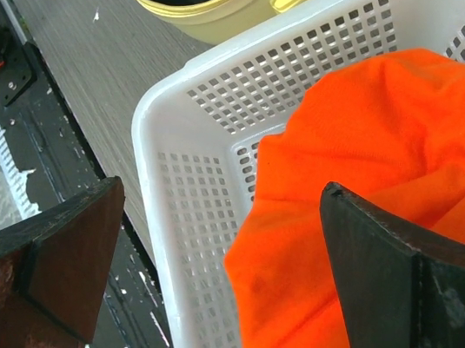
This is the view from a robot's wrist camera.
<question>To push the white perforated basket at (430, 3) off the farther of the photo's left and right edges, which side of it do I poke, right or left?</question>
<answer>Right.</answer>
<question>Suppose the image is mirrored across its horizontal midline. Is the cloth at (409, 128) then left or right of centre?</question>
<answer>Right.</answer>
